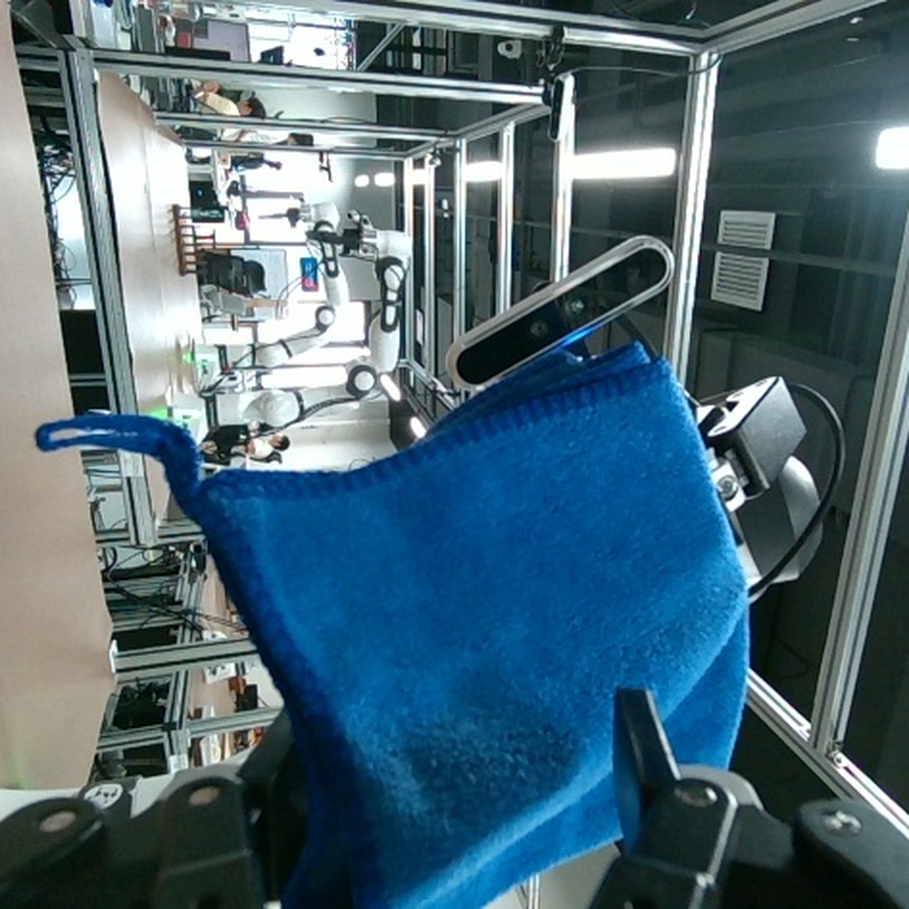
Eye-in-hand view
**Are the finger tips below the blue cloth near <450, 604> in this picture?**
yes

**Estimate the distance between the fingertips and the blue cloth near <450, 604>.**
38 millimetres

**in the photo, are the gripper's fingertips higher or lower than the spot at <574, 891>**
higher

